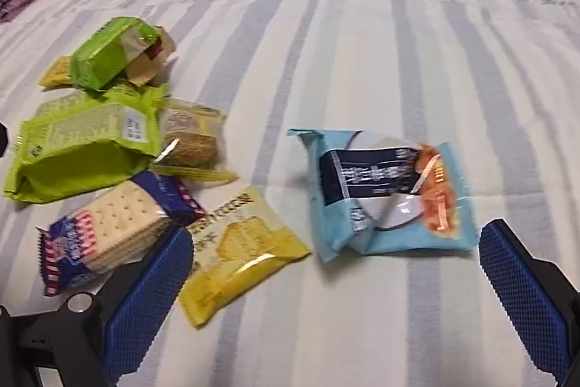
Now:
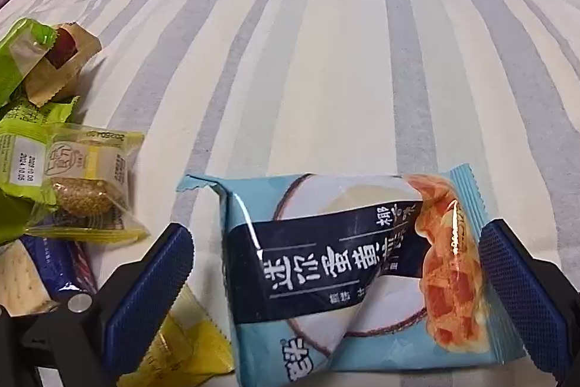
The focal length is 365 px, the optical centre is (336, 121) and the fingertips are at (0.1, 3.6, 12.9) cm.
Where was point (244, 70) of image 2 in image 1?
[298, 77]
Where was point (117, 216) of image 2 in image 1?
[217, 164]
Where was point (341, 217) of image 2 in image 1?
[379, 152]
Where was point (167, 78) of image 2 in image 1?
[238, 77]
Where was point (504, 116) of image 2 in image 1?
[473, 116]
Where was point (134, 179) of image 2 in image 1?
[223, 142]
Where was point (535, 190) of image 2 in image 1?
[491, 159]
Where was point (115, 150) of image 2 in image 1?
[215, 120]
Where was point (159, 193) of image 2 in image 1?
[244, 152]
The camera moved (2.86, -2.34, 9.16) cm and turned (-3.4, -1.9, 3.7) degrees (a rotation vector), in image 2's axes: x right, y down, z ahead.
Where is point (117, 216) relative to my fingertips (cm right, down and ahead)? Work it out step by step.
Same point in image 1: (217, 164)
Lens distortion: too large to triangulate
Estimated depth ≈ 13.4 cm
Right of the camera ≈ -9.5 cm
Down from the camera ≈ 4.1 cm
From the fingertips = (right, down, depth) - fingertips = (-9.5, 4.1, 13.4) - (0.1, 3.6, 12.9) = (-9.6, 0.5, 0.5) cm
Between the fingers? no
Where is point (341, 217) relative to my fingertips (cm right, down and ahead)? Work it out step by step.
Same point in image 1: (379, 152)
Lens distortion: small
Corrected for the turn = (379, 152) rotated by (3.4, 1.9, -3.7) degrees = (392, 127)
Shift in y = 127 - 217 = -90 px
Pixels from centre = 127 - 121 = 6 px
Depth = (focal length * move down - pixels from centre * move ahead) / shift = (365 * (-2.34) - 6 * 9.16) / (-90) = (-854.1 - 54.96) / (-90) = -909.06 / (-90) = 10.1 cm
Right of the camera = (x - centre x) * depth / focal length = (341 - 336) * 10.1 / 365 = 0.1 cm
Down from the camera = (y - centre y) * depth / focal length = (217 - 121) * 10.1 / 365 = 2.7 cm
From the fingertips = (right, down, depth) - fingertips = (0.1, 2.7, 10.1) - (0.1, 3.6, 12.9) = (0.0, -0.9, -2.8) cm
Between the fingers? maybe
